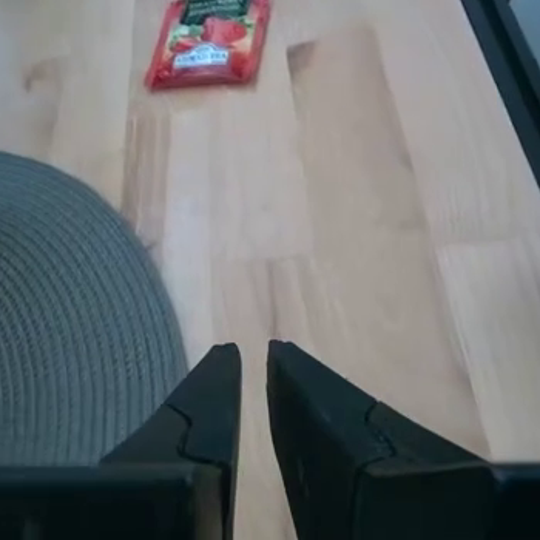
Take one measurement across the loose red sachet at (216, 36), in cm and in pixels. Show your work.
Actual span ≈ 6.6 cm
Edge pixels: (158, 40), (266, 34)
Span in the image = √((266 − 158)² + (40 − 34)²) = 108 px
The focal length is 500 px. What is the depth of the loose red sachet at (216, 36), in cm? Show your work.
Depth = focal length × actual span / span in the image = 500 × 6.6 / 108 = 30.6 cm
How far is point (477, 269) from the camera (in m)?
0.196
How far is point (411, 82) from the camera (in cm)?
24.5
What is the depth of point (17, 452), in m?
0.216
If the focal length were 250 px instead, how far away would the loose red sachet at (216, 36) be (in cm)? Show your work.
Depth = focal length × actual span / span in the image = 250 × 6.6 / 108 = 15.3 cm
